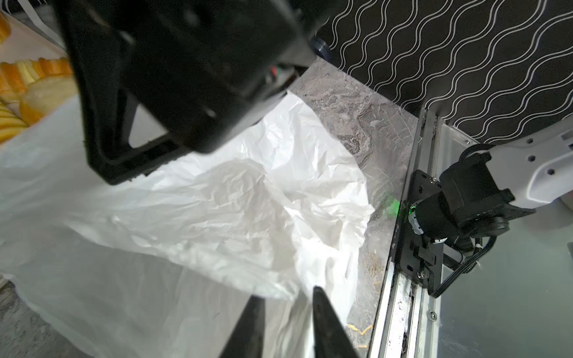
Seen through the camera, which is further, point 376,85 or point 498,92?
point 376,85

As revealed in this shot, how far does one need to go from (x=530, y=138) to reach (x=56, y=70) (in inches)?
23.26

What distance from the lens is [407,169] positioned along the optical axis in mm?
436

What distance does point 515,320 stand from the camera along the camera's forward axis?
13.60 inches

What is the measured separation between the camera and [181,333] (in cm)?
24.3

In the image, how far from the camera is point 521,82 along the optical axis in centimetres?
42.0

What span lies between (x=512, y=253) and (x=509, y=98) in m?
0.292

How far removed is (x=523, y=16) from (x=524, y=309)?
17.75 inches

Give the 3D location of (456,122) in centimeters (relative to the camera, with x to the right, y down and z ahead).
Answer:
(41.8, -13.0, 53.5)

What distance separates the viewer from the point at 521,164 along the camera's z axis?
0.229m

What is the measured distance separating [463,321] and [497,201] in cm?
19.1

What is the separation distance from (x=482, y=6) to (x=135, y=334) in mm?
670

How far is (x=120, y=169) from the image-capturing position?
0.322 ft

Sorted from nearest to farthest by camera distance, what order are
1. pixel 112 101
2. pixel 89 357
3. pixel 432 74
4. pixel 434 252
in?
pixel 112 101 → pixel 89 357 → pixel 434 252 → pixel 432 74

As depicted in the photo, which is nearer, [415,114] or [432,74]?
[432,74]

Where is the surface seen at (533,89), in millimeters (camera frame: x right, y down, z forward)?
(480, -162, 418)

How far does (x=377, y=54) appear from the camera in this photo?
20.13 inches

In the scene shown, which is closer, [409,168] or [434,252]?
[434,252]

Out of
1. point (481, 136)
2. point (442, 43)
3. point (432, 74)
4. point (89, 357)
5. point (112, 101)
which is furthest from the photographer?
point (481, 136)

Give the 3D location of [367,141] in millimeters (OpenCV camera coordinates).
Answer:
(164, -72, 443)

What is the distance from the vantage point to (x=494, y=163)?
25.2 cm

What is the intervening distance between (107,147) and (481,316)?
486 mm

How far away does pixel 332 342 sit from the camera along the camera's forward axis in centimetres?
6.4
